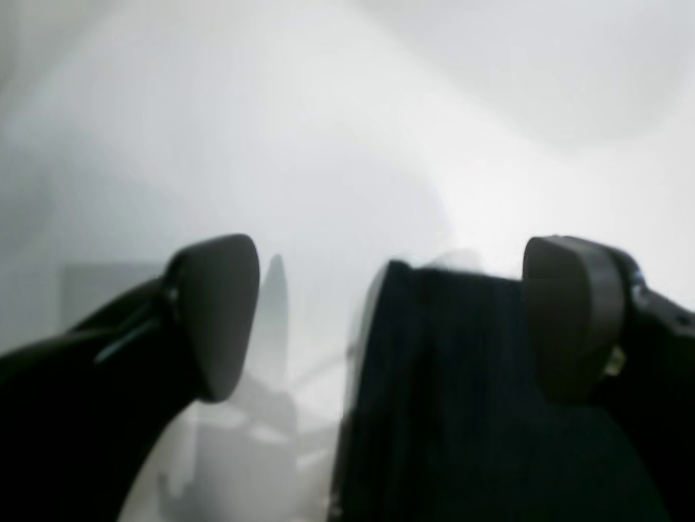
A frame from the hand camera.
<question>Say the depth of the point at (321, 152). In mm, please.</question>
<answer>The camera is separated from the point at (321, 152) by 147 mm.</answer>
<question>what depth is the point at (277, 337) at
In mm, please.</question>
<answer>The camera sees the point at (277, 337) at a depth of 146 mm.</answer>
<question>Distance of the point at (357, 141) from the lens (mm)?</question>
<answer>The range from the camera to the point at (357, 141) is 146 mm.</answer>
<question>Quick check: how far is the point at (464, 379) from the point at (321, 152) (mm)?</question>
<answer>A straight line from the point at (464, 379) to the point at (321, 152) would be 98 mm long.</answer>
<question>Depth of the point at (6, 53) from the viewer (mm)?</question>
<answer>Along the camera's viewing axis, the point at (6, 53) is 152 mm out.</answer>
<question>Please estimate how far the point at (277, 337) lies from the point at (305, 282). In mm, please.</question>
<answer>The point at (277, 337) and the point at (305, 282) are 22 mm apart.</answer>
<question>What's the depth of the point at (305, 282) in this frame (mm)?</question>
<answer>The distance between the camera and the point at (305, 282) comes out to 146 mm.</answer>
